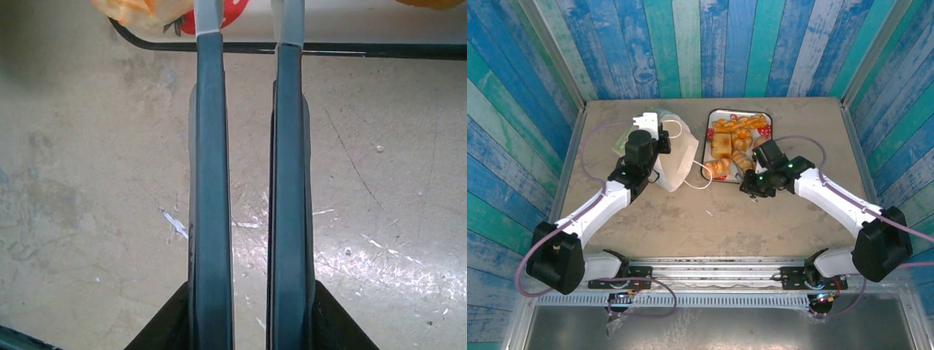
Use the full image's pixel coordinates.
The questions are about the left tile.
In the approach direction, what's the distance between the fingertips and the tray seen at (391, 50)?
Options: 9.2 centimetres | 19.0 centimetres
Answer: 9.2 centimetres
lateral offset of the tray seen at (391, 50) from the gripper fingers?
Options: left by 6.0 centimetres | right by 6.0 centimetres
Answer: right by 6.0 centimetres
